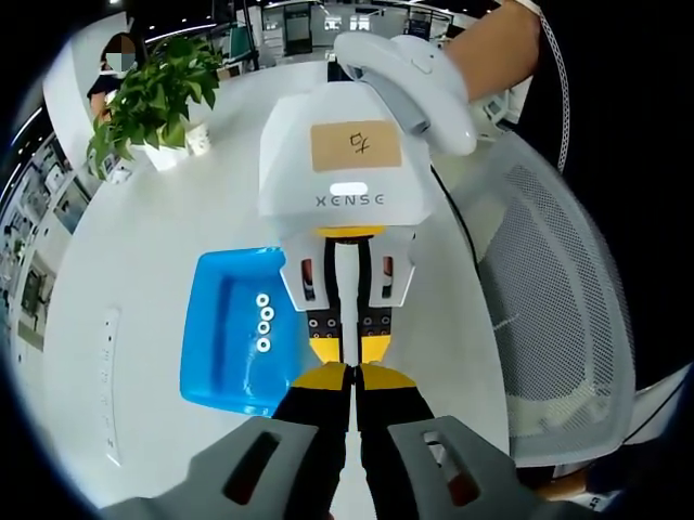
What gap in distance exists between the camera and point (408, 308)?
0.255m

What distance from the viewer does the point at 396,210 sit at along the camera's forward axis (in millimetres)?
64

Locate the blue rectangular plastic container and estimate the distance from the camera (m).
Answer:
(218, 337), 0.225 m

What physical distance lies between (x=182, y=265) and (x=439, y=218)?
1.309ft

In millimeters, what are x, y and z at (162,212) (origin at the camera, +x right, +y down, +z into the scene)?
(-383, -97, 337)

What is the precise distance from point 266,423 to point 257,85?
3.963 ft

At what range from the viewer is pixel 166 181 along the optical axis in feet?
1.286

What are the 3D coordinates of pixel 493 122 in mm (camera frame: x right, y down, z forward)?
(1197, -1167, 1404)

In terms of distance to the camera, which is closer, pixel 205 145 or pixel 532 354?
pixel 532 354

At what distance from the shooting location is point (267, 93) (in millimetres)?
665

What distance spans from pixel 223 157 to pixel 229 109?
1.273ft

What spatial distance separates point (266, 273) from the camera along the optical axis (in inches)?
10.33

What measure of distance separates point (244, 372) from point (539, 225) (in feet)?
1.326

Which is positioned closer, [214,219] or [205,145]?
[214,219]

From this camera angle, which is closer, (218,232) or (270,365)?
(270,365)

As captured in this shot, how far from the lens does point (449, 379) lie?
0.691ft

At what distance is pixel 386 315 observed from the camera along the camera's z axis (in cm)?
14.8

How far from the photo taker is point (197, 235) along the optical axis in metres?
0.307
